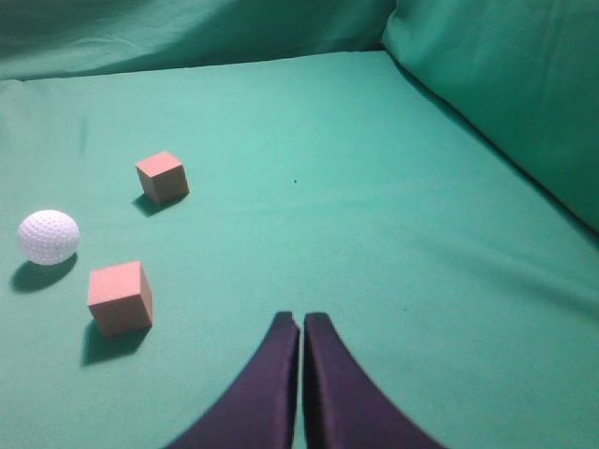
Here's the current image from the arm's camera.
Would the point at (128,87) be farther from the viewpoint than the point at (200,250)? Answer yes or no.

Yes

Please identify which of the point at (484,370) and the point at (441,64) is nearest the camera. Use a full sentence.

Comparing how far the point at (484,370) and the point at (441,64) are from the camera, the nearer is the point at (484,370).

Identify the one closer to the camera: the ball at (47,237) or the point at (98,398). Use a full sentence.

Weighing the ball at (47,237) against the point at (98,398) for camera distance, the nearer is the point at (98,398).

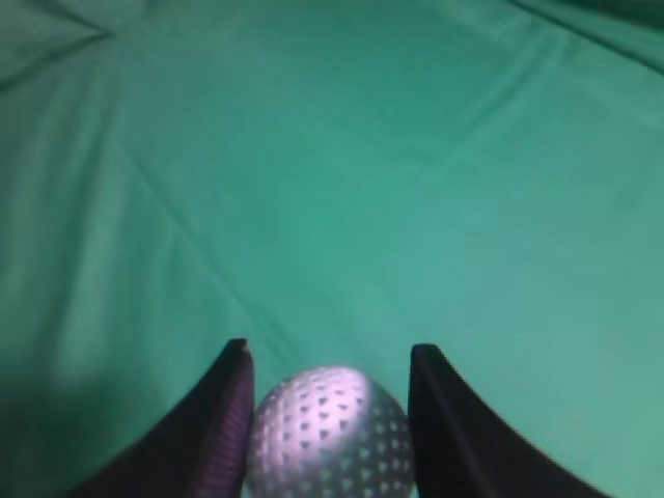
Would the point at (586,141) be farther from the viewpoint than the white dimpled ball at (330,436)? Answer yes or no.

Yes

Identify the one closer to the camera: the point at (136,434) or the green table at (342,156). Use a full sentence.

Weighing the point at (136,434) against the green table at (342,156) for camera distance, the nearer is the point at (136,434).

